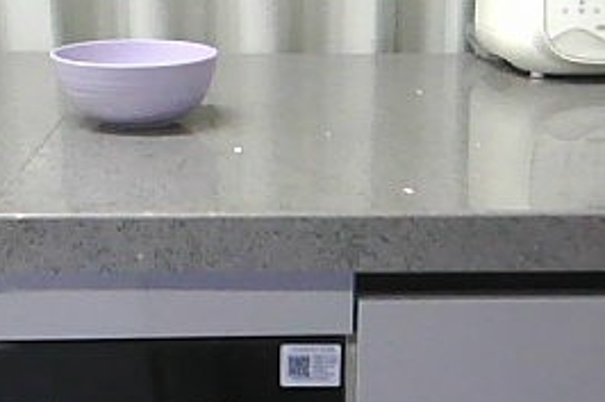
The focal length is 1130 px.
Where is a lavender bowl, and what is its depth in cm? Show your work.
Pixel: (130, 82)
Edge pixels: (60, 81), (210, 81)
Size in the image = 210 - 60 = 150 px
True size ≈ 11.6 cm
Distance = focal length × true size / size in the image = 1130 × 11.6 / 150 = 87.4 cm
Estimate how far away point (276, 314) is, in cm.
72.7
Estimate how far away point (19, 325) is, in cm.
71.9
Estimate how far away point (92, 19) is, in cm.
130.9
